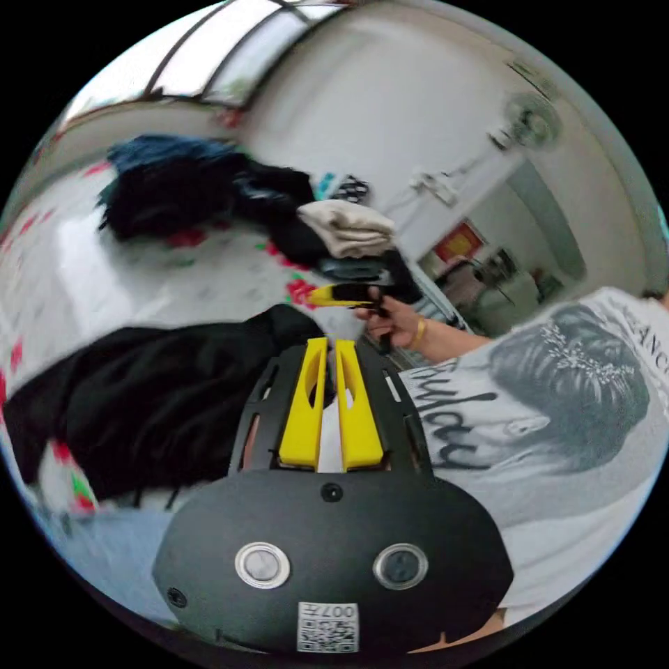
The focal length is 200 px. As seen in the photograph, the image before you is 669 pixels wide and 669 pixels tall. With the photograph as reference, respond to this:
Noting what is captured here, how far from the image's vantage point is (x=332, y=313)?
66.6cm
